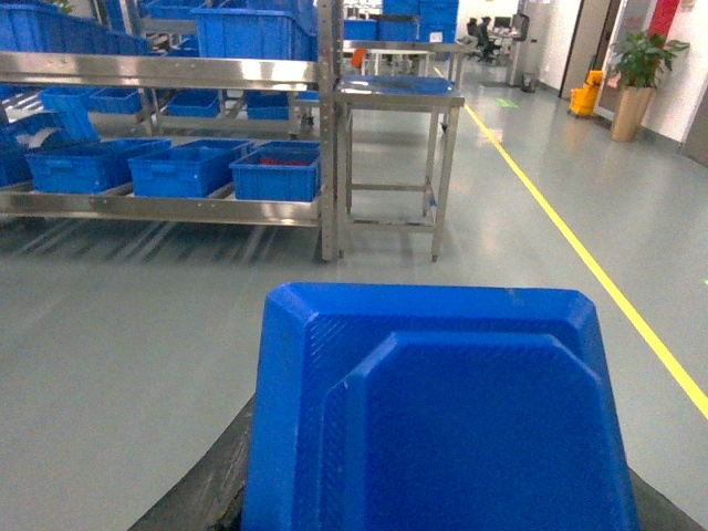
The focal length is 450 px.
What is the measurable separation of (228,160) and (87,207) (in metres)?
0.65

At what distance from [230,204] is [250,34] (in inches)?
26.07

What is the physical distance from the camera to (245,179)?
1.90m

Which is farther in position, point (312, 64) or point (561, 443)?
point (312, 64)

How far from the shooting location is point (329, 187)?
1997 mm

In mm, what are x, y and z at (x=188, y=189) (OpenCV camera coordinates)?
(-764, -379, 1951)

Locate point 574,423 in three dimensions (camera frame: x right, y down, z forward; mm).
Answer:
(29, 20, 62)

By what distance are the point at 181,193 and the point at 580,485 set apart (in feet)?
6.91

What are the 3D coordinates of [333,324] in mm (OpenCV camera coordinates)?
(-4, 7, 63)

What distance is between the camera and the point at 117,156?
2.04m

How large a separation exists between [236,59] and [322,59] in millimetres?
322

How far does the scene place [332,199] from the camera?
203.7cm

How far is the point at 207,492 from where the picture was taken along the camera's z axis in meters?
0.06

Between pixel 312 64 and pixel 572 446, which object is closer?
pixel 572 446

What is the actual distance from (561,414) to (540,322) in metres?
0.01

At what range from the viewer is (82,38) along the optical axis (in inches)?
72.98

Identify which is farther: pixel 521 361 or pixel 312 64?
pixel 312 64

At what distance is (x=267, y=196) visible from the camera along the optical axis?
1926mm

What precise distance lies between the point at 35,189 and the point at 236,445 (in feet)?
8.12

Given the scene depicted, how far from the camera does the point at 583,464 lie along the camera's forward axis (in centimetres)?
6.2

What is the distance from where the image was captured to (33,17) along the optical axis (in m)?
1.61
